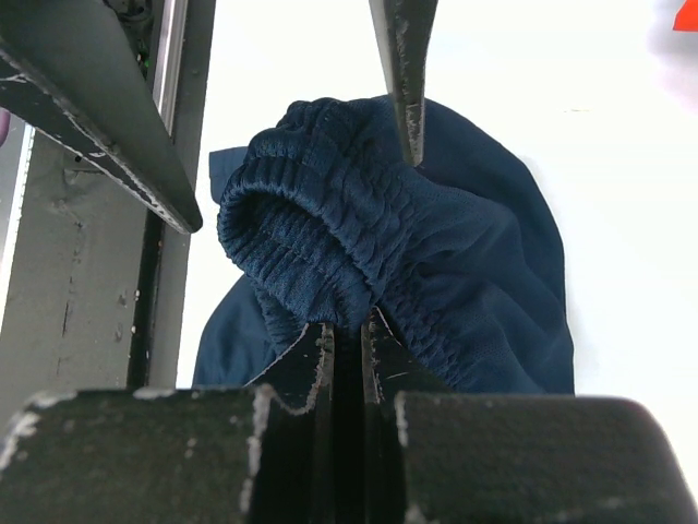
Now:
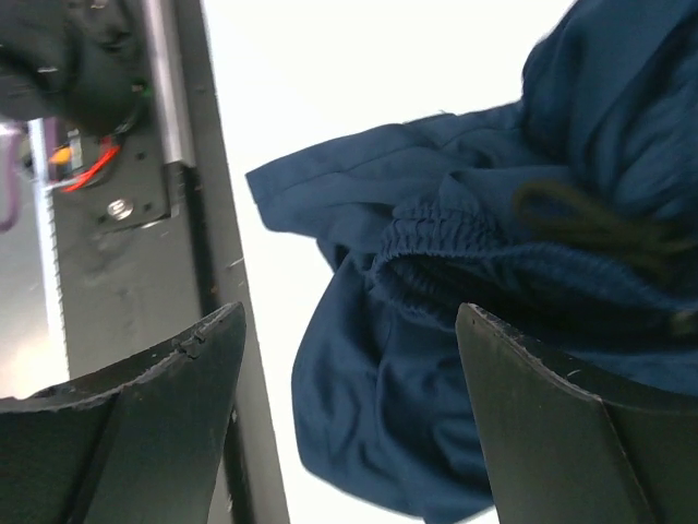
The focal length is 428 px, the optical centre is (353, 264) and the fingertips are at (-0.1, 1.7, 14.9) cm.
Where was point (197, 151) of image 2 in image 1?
[176, 124]
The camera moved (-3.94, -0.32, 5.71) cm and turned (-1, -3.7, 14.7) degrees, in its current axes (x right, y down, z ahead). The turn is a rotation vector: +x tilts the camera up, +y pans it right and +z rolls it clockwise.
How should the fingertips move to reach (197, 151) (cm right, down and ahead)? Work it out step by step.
Same point in image 1: (176, 124)
Lens distortion: small, but the parallax is too slight for a reliable depth
Depth: about 32.8 cm
Right of the camera = (x - centre x) * depth / focal length = (197 - 353) * 32.8 / 428 = -12.0 cm
Down from the camera = (y - centre y) * depth / focal length = (151 - 264) * 32.8 / 428 = -8.7 cm
Offset = (right, down, depth) - fingertips = (-12.0, -8.7, 32.8) - (-0.1, 1.7, 14.9) = (-11.9, -10.4, 17.9) cm
Between the fingers? no
